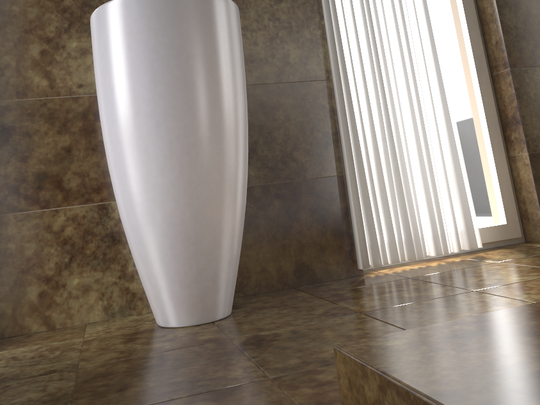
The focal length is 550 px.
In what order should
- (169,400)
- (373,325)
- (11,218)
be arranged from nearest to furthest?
(169,400) < (373,325) < (11,218)

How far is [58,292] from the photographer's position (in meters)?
1.77

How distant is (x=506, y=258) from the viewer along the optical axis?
6.62ft

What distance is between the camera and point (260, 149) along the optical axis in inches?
76.9

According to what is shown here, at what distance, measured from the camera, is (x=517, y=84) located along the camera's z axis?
2.27 meters

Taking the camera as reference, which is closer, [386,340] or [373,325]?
[386,340]

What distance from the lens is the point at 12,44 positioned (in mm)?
1729

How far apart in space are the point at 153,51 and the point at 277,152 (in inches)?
26.7

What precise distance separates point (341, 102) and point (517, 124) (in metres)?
0.82

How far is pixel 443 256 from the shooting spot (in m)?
2.28

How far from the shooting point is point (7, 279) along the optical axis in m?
1.73

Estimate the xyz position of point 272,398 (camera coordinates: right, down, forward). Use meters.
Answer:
(0.00, 0.30, 0.95)

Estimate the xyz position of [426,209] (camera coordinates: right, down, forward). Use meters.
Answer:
(0.57, 0.02, 2.07)

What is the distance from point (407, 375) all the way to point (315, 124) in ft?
4.92

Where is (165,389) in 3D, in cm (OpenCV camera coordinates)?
(-19, 32, 106)

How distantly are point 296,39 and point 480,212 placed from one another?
10.7 ft

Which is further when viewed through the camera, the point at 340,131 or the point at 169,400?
the point at 340,131

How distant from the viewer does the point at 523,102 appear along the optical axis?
89.5 inches

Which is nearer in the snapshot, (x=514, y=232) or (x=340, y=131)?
(x=340, y=131)

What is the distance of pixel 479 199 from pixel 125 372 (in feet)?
13.8

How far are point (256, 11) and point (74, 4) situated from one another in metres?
0.64

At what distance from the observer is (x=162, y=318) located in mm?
1578

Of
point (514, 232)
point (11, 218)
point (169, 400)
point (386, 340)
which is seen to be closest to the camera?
point (386, 340)
